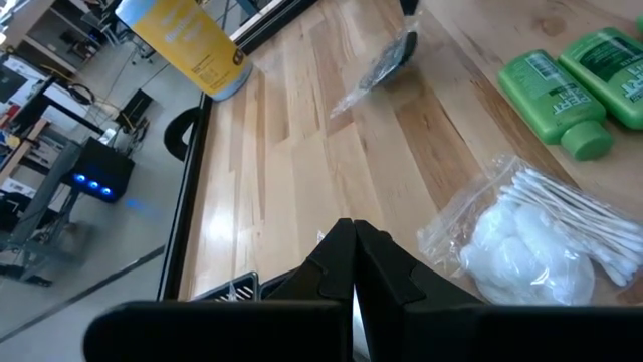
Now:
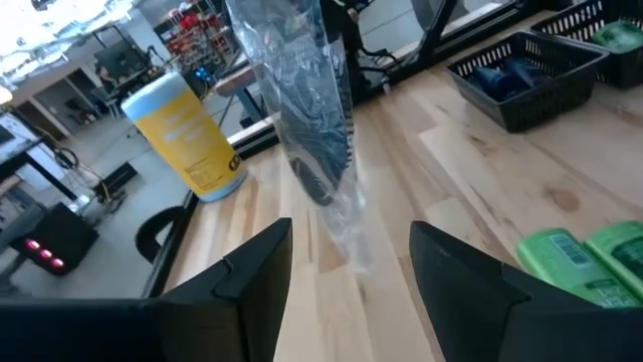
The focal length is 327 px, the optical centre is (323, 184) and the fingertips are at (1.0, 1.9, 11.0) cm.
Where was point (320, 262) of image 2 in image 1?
[327, 127]
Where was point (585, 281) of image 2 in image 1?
[549, 89]
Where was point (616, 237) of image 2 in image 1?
[586, 46]
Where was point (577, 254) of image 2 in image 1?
[547, 69]
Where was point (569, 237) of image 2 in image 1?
[544, 56]
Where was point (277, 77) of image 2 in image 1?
out of view
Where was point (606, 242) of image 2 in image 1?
[576, 53]
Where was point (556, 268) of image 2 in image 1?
[527, 85]
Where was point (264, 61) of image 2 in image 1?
out of view
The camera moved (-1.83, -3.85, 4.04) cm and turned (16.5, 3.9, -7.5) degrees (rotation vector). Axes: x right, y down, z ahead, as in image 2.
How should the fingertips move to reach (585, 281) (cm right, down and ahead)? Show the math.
In image 1: (549, 89)
Lens distortion: small
With the camera's turn undone = (549, 89) rotated by (-16.5, -3.9, 7.5) degrees = (516, 214)
Disparity in x = 516 − 585 = -69 px
Pixels from centre = 516 − 323 = 193 px
Depth = (focal length × move right − pixels from centre × move ahead) / disparity = (327 × (-1.83) − 193 × 4.04) / (-69) = (-598.41 − 779.72) / (-69) = -1378.13 / (-69) = 20.0 cm
Right of the camera ≈ 16.2 cm
Down from the camera ≈ 6.0 cm
From the fingertips = (right, down, depth) − fingertips = (16.2, 6.0, 20.0) − (1.0, 1.9, 11.0) = (15.2, 4.1, 9.0) cm
Would closing now pinch that exact spot? no
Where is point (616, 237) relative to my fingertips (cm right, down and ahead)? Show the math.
In image 1: (586, 46)
Lens distortion: small
With the camera's turn undone = (586, 46) rotated by (-16.5, -3.9, 7.5) degrees = (546, 181)
Disparity in x = 546 − 616 = -70 px
Pixels from centre = 546 − 323 = 223 px
Depth = (focal length × move right − pixels from centre × move ahead) / disparity = (327 × (-1.83) − 223 × 4.04) / (-70) = (-598.41 − 900.92) / (-70) = -1499.33 / (-70) = 21.4 cm
Right of the camera ≈ 19.4 cm
Down from the camera ≈ 3.6 cm
From the fingertips = (right, down, depth) − fingertips = (19.4, 3.6, 21.4) − (1.0, 1.9, 11.0) = (18.4, 1.7, 10.4) cm
Would closing now pinch that exact spot? no
